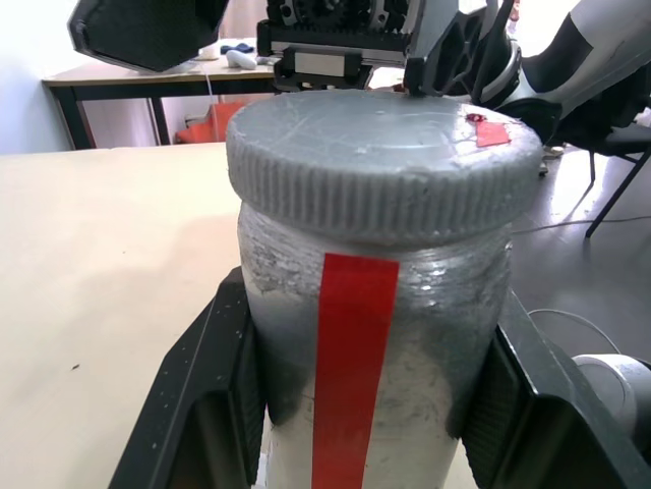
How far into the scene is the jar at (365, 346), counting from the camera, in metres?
0.058 m
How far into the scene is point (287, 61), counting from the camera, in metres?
0.152 m
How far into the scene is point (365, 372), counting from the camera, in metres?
0.060 m
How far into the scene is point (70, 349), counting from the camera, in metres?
0.227 m
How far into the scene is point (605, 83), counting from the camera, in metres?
0.304 m
